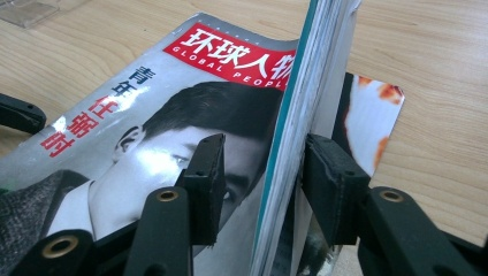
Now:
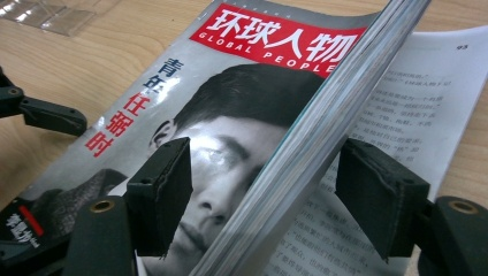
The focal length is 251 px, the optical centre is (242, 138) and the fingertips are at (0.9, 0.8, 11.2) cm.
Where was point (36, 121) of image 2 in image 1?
out of view
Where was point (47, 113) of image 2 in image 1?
[2, 106]
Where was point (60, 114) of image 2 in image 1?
[15, 108]
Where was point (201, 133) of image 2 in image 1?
[170, 141]
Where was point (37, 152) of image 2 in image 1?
out of view
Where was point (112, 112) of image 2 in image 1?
[75, 112]
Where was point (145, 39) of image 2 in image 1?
[114, 44]
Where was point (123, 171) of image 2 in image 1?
[84, 173]
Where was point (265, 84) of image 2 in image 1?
[233, 100]
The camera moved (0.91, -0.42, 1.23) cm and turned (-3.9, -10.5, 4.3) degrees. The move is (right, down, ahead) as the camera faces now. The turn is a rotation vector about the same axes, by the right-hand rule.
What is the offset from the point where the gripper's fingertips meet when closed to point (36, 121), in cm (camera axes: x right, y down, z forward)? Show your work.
Same point in image 1: out of view, so can't triangulate
Depth ≈ 18.2 cm
Right of the camera ≈ -15.2 cm
Down from the camera ≈ -1.3 cm
Offset = (right, down, depth) - fingertips = (-15.2, -1.3, 18.2) - (0.9, 0.8, 11.2) = (-16.1, -2.1, 7.0) cm
Between the fingers? no
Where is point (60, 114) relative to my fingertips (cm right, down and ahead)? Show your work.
Same point in image 1: (15, 108)
Lens distortion: small
With the camera's turn undone = (15, 108) rotated by (3.9, 10.5, -4.3) degrees = (84, 109)
Parallax in x = 84 - 60 = 24 px
Pixels from centre = 84 - 242 = -158 px
Depth = (focal length * move right - pixels from centre * move ahead) / parallax = (251 * 0.91 - (-158) * 1.23) / 24 = (228.41 - (-194.34)) / 24 = 422.75 / 24 = 17.6 cm
Right of the camera ≈ -13.0 cm
Down from the camera ≈ -1.7 cm
Offset = (right, down, depth) - fingertips = (-13.0, -1.7, 17.6) - (0.9, 0.8, 11.2) = (-13.9, -2.5, 6.4) cm
Between the fingers? no
